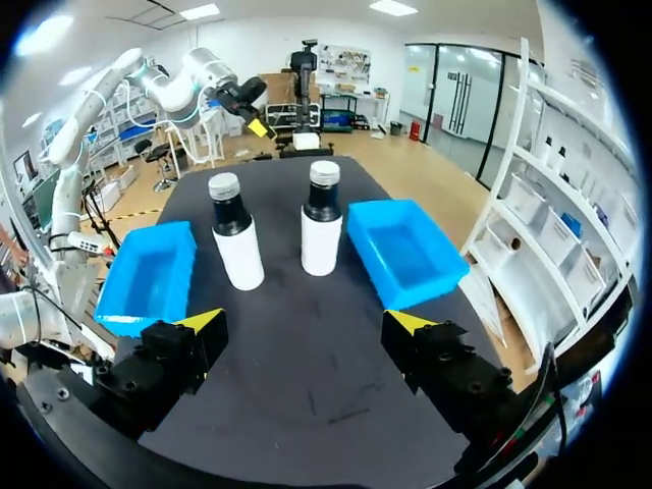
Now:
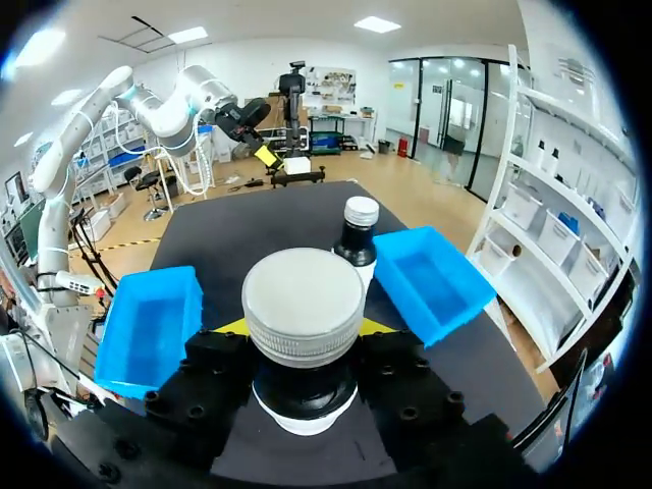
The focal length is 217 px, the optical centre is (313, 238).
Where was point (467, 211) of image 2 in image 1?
[473, 200]
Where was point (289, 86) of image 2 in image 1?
[301, 63]
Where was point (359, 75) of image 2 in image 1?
[373, 56]
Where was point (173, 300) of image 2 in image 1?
[170, 252]
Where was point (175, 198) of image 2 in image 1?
[185, 169]
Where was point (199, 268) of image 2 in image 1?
[194, 224]
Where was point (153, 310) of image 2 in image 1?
[152, 261]
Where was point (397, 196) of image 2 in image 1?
[404, 177]
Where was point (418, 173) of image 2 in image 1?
[428, 158]
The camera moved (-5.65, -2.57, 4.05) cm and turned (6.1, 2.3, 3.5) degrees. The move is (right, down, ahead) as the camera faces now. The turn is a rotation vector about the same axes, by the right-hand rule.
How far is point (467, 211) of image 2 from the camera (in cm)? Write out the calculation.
Same point in image 1: (473, 200)
Lens distortion: too large to triangulate
Depth by eye ≈ 227.1 cm
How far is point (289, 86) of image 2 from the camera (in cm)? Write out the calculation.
Same point in image 1: (301, 63)
Lens distortion: too large to triangulate
Depth by eye ≈ 197.8 cm
